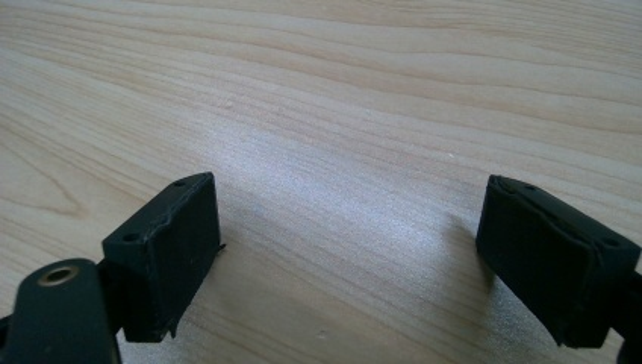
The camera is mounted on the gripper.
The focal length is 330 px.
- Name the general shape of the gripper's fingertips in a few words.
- Rectangular blocks
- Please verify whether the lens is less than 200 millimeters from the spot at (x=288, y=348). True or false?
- true
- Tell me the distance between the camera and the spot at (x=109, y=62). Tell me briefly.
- Depth: 136 millimeters.
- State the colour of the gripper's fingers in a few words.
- Black
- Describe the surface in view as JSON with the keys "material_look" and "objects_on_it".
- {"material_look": "wood grain", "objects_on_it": "none visible"}
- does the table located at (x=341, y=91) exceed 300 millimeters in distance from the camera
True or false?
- false
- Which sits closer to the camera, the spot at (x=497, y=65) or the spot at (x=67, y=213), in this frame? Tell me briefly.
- Closer: the spot at (x=67, y=213)
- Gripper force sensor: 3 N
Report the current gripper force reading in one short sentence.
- The gripper force reading is 3 N.
